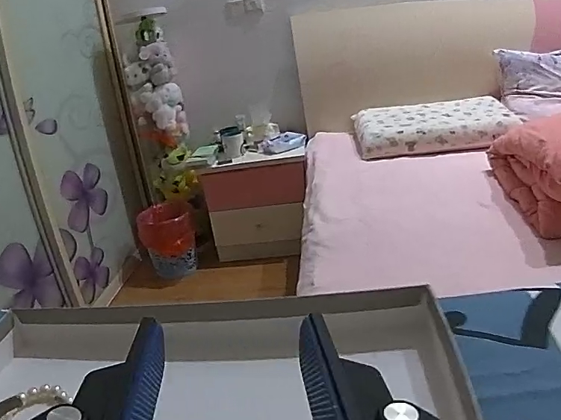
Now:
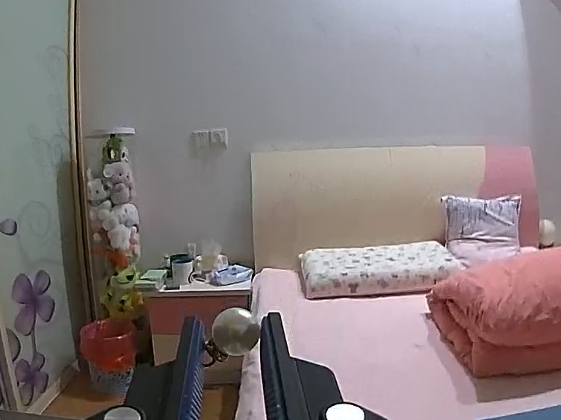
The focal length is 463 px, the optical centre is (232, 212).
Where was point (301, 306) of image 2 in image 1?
[358, 167]
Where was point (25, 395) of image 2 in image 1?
[87, 293]
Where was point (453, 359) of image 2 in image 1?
[519, 219]
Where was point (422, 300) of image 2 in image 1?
[482, 156]
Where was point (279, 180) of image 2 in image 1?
[324, 40]
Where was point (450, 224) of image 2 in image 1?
[505, 79]
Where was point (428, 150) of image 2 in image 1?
[475, 2]
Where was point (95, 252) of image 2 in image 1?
[143, 136]
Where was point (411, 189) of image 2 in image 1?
[461, 43]
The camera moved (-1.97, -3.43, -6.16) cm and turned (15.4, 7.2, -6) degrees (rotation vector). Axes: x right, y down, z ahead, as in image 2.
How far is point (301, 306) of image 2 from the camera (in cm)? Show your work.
Same point in image 1: (358, 167)
Lens distortion: small
Without the rotation = (358, 167) rotated by (-15.4, -7.2, 6) degrees = (296, 302)
Shift in x = 296 - 301 = -5 px, too small to triangulate
Depth by eye ≈ 164.3 cm
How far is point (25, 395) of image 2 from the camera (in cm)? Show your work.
Same point in image 1: (87, 293)
Lens distortion: too large to triangulate
Depth by eye ≈ 158.8 cm
